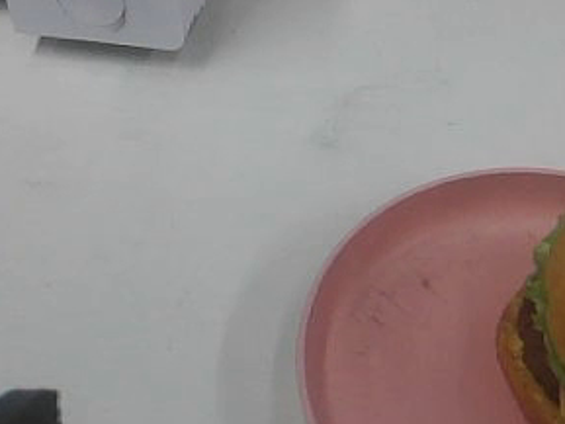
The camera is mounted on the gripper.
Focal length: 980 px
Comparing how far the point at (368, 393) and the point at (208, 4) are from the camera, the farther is the point at (208, 4).
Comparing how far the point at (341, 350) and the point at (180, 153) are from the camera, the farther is the point at (180, 153).
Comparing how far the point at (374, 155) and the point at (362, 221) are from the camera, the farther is the point at (374, 155).
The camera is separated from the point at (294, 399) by 15.8 inches.
